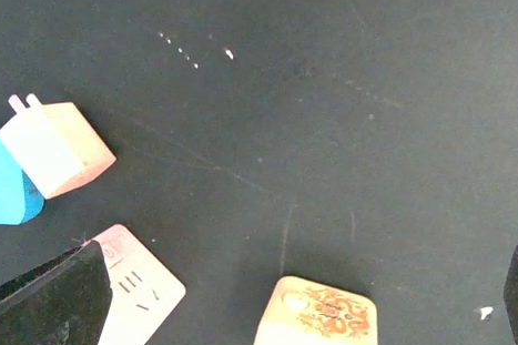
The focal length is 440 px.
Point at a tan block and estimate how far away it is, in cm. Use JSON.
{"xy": [314, 335], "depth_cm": 20.2}
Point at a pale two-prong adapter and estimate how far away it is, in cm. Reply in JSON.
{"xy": [56, 145], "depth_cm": 22.5}
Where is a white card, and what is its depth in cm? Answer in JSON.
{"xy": [135, 291], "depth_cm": 23.4}
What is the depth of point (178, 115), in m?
0.253
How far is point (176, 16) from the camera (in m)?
0.246
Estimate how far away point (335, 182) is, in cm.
24.4
